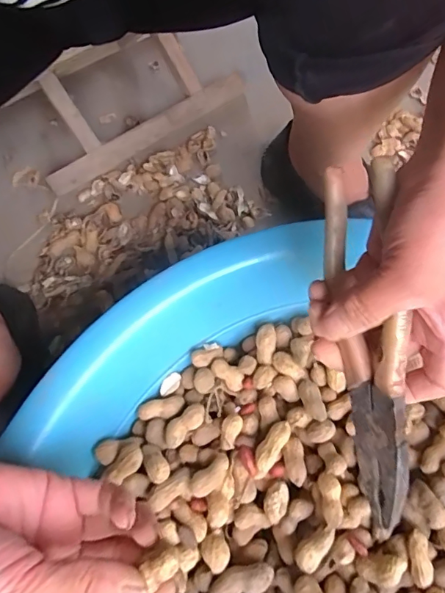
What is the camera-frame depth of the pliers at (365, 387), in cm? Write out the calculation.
Edges: (339, 171), (379, 537)
Real size across the view ≈ 20.3 cm
Size in pixels = sqrt((379 - 339)^2 + (537 - 171)^2) = 368 px
Focal length ≈ 470 px
Distance = focal length * real size / size in pixels = 470 * 20.3 / 368 = 25.9 cm
